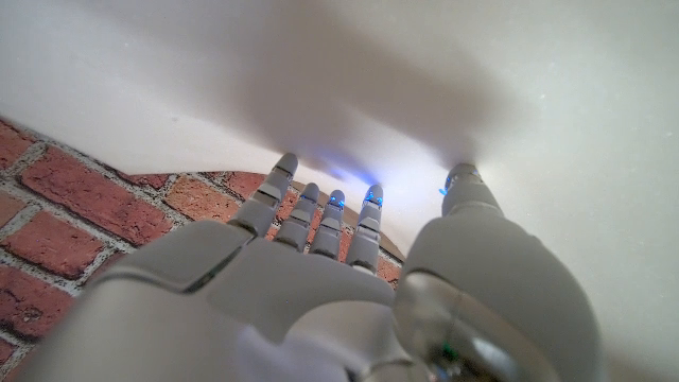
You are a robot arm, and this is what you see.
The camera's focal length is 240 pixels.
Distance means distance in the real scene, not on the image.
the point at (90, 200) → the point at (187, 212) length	11.8 centimetres.
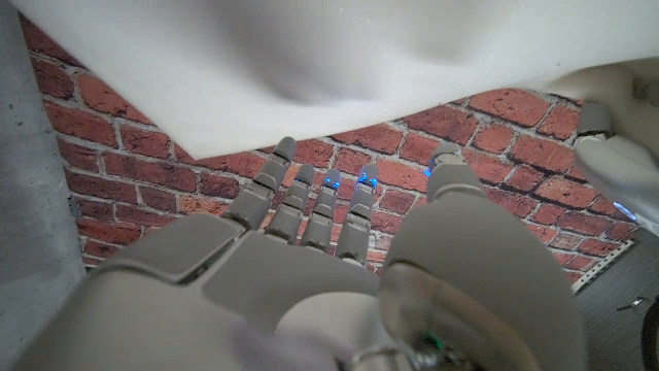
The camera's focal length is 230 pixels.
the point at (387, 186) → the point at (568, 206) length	53.0 centimetres.
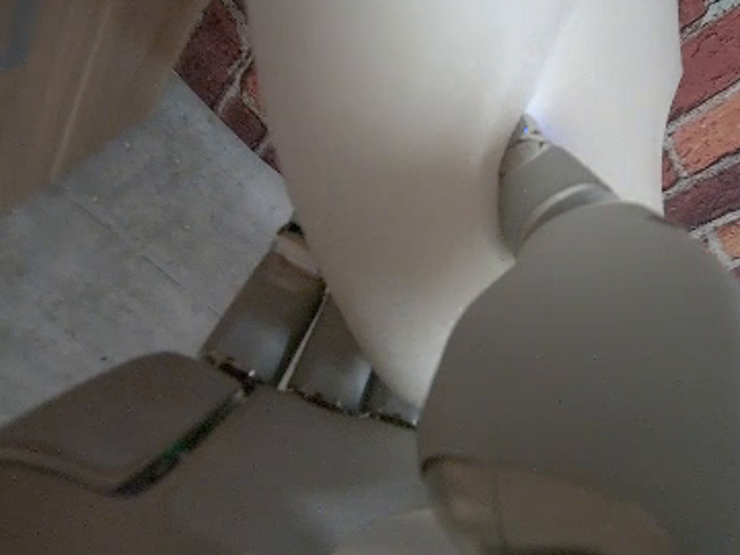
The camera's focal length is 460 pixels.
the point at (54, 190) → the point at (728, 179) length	73.7 centimetres.
